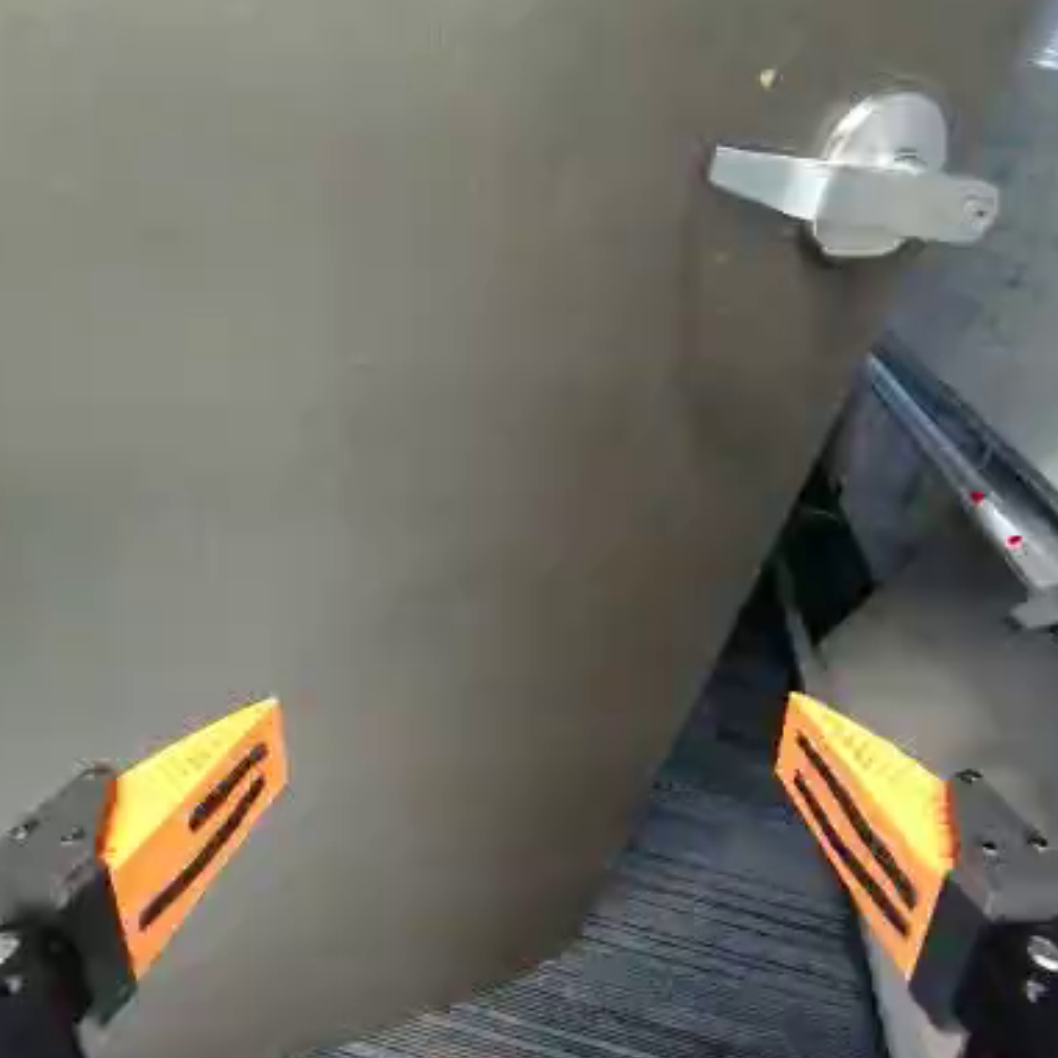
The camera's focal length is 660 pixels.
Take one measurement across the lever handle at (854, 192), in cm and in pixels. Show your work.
Real size ≈ 8.1 cm
Opposite edges: (843, 111), (863, 257)
Size in pixels = sqrt((863 - 843)^2 + (257 - 111)^2) = 147 px
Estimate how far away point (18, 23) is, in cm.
20.0
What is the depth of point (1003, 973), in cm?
10.1
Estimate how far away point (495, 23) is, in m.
0.251
